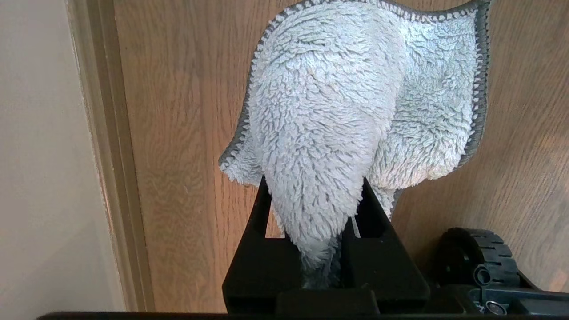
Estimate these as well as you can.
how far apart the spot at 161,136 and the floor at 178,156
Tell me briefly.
The spot at 161,136 and the floor at 178,156 are 4.2 cm apart.

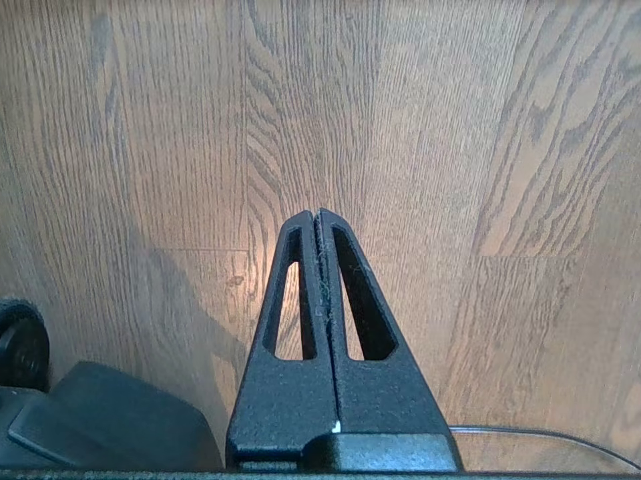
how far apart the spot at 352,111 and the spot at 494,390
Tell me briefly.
The spot at 352,111 and the spot at 494,390 are 40.3 cm apart.

